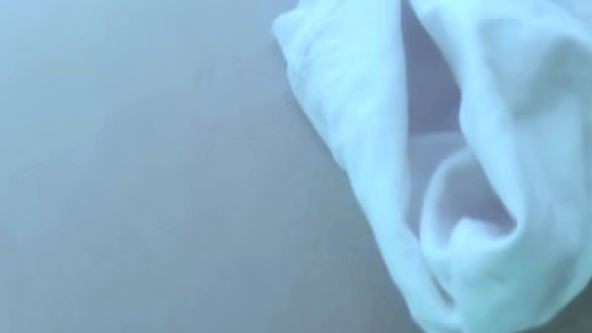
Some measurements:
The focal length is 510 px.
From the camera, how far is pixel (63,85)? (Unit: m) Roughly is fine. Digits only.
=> 0.21
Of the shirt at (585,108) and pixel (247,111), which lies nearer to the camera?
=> shirt at (585,108)
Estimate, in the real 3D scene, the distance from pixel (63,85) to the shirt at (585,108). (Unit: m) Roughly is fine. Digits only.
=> 0.21
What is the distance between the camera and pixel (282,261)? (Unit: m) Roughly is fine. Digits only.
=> 0.17
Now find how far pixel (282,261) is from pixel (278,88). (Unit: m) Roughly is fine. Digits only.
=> 0.07
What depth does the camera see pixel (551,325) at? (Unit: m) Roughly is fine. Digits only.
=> 0.15
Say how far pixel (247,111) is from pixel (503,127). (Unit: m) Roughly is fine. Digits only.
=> 0.11
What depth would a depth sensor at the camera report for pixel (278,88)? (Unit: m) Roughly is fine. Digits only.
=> 0.20
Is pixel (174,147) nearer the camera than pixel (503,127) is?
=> No
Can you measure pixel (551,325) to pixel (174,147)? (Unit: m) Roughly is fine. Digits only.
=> 0.16
